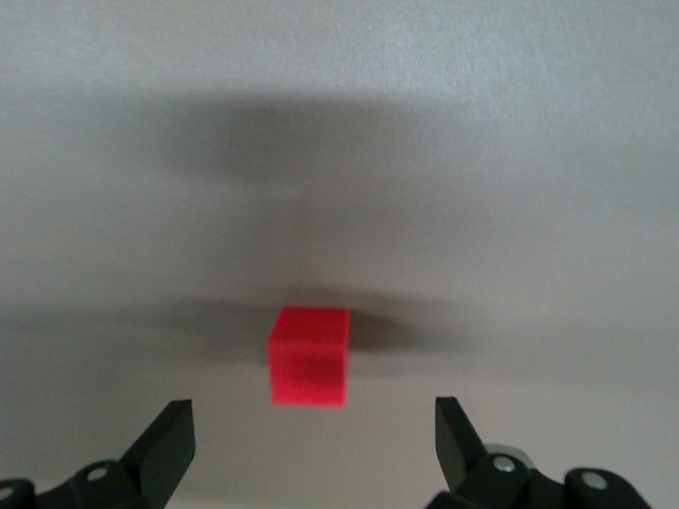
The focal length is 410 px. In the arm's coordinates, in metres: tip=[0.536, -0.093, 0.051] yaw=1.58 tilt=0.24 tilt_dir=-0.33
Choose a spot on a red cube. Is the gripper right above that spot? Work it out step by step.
Red cube: pixel (310, 336)
Where the gripper would land: (321, 371)
Error right in the image ≈ -0.006 m
Error up in the image ≈ 0.013 m
Image right, in the arm's axes = (cos(yaw), sin(yaw)) = (cos(1.58), sin(1.58)) = (-0.009, 1.000)
Image up, in the arm's axes = (-sin(yaw), cos(yaw)) = (-1.000, -0.009)
Move = error right × image right + error up × image up = -0.006 × (-0.009, 1.000) + 0.013 × (-1.000, -0.009) = (-0.013, -0.006) m
Goal = tip + move = (0.536, -0.093) + (-0.013, -0.006) = (0.523, -0.099) m
Distance to move = √((-0.013)² + (-0.006)²) = 0.014 m
Lined up (within 0.02 m)? 0.014 < 0.02, so yes
